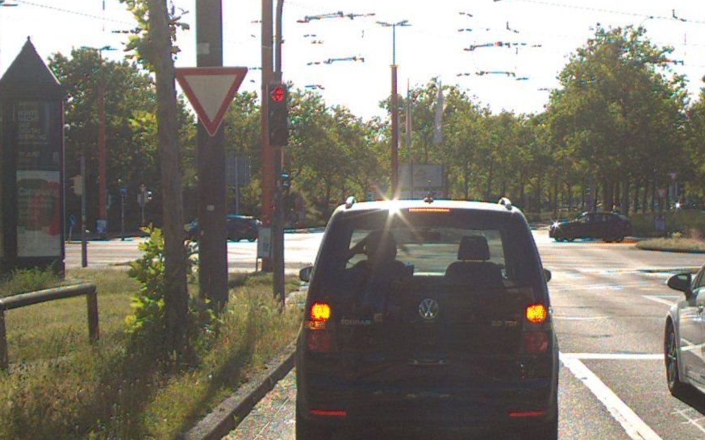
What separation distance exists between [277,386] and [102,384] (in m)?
2.52

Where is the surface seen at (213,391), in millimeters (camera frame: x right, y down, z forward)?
(-1089, 1283, 10317)

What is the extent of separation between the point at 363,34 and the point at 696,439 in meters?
24.3

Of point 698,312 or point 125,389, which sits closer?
point 125,389

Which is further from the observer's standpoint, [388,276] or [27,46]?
[27,46]

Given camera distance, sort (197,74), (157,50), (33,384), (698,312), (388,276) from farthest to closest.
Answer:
1. (197,74)
2. (157,50)
3. (698,312)
4. (388,276)
5. (33,384)

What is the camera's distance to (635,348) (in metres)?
15.4

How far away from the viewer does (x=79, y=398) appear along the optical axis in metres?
8.40

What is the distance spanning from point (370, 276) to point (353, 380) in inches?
69.2

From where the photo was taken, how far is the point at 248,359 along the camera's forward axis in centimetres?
1232

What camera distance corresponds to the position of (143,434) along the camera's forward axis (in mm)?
8383

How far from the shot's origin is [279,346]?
13.8 metres

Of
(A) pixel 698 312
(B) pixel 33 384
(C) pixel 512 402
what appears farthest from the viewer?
(A) pixel 698 312

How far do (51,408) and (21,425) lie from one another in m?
0.85

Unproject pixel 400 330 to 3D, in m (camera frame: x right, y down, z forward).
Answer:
(0.30, 0.65, 8.04)

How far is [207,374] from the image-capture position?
11482 mm

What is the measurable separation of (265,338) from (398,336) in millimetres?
6486

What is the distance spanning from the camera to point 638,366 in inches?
534

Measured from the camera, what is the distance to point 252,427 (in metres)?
9.72

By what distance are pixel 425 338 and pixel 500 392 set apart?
1.88 ft

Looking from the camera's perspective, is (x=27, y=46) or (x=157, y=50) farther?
(x=27, y=46)

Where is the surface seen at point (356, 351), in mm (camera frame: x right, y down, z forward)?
(30, 765, 7969)

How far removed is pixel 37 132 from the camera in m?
30.4
